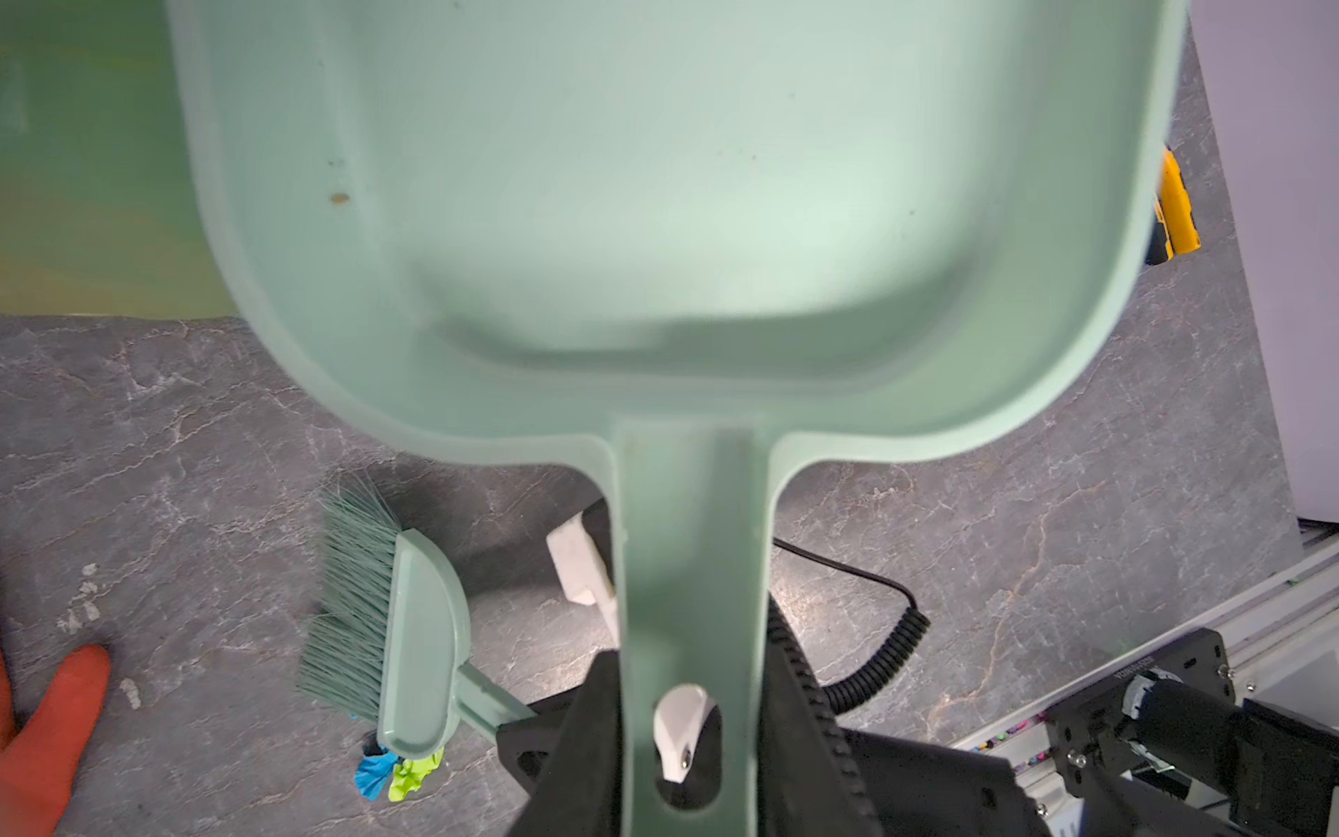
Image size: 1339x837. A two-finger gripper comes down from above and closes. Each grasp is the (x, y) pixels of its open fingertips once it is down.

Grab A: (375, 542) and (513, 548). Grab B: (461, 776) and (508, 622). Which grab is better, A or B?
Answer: B

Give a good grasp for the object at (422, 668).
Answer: [[368, 608], [508, 609]]

